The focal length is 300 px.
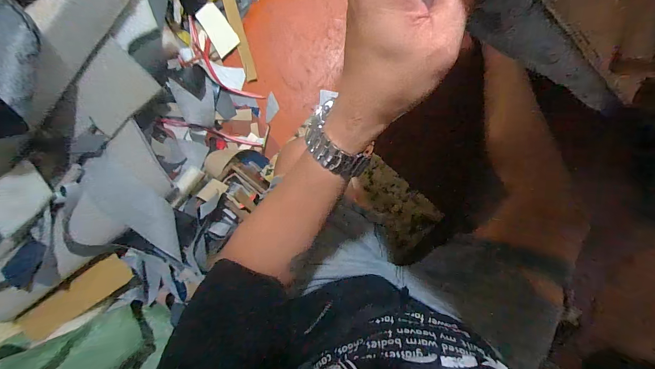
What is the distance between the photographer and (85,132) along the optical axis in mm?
586

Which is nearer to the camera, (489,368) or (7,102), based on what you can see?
(489,368)

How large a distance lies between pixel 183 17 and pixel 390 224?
24.95 inches

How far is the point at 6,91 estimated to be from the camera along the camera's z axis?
42.2cm

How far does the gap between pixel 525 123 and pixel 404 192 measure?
256 mm

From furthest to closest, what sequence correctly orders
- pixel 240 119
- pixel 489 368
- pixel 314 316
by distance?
1. pixel 240 119
2. pixel 314 316
3. pixel 489 368

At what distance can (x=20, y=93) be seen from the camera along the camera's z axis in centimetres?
45.1

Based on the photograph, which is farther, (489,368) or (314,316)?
(314,316)

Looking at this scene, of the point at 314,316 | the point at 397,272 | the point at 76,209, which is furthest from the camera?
the point at 76,209

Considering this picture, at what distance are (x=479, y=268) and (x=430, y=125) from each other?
0.949 feet

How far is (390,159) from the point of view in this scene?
2.077 feet

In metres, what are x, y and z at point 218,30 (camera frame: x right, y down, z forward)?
(-0.246, -0.347, 0.675)

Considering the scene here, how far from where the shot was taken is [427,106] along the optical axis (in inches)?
24.14

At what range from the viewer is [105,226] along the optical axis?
562 mm

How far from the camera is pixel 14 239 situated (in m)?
0.554

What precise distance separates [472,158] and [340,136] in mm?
474

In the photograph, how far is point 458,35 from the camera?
177 millimetres

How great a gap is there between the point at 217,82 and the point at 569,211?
72.1 cm

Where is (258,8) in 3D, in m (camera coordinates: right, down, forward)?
(-0.156, -0.394, 0.671)

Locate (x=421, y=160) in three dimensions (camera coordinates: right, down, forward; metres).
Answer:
(0.197, -0.050, 0.630)

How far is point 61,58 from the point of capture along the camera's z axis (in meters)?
0.522

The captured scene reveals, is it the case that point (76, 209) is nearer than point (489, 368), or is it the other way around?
point (489, 368)

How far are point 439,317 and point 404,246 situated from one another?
0.226 metres
